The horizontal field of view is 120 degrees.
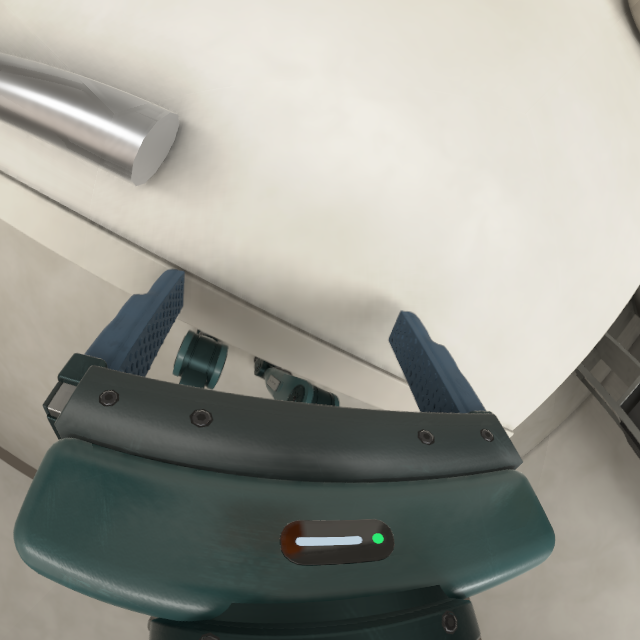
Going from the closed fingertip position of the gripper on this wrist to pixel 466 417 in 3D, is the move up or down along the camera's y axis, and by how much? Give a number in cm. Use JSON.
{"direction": "down", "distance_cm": 3.3}

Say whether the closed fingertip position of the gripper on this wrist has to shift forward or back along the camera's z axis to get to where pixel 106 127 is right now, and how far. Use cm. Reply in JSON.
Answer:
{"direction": "back", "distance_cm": 7.2}

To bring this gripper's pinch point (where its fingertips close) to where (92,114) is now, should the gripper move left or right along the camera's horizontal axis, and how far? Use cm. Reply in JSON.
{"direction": "left", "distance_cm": 7.5}

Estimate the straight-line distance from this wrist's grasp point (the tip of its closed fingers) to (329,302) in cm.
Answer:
3.1

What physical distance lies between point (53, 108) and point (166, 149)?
60mm

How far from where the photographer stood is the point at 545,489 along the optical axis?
1670 mm

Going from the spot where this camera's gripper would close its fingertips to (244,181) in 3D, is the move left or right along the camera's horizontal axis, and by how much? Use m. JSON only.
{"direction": "left", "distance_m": 0.023}

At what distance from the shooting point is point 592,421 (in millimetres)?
1588

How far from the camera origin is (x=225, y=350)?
0.605 metres

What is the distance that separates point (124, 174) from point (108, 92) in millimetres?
39

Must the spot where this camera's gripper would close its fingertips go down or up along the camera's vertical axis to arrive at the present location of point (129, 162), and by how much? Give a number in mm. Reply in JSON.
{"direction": "up", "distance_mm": 54}

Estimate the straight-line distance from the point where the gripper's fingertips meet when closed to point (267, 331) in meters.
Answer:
0.033

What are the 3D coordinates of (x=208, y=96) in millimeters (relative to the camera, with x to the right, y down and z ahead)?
(-53, -106, 111)

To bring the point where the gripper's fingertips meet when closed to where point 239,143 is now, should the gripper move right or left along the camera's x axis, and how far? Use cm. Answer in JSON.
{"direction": "left", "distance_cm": 2.5}

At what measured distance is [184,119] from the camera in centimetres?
11.5

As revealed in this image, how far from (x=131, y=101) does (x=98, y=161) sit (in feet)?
0.092

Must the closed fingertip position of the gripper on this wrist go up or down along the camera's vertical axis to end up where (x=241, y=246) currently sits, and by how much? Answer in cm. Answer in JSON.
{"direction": "up", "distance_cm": 3.2}

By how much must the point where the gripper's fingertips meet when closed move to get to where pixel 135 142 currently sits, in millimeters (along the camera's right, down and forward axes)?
(-56, -60, -66)

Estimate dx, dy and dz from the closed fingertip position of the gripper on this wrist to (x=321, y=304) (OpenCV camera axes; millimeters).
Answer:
(14, -3, 24)

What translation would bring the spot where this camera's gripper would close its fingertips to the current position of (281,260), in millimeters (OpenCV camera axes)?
(-7, -25, 8)
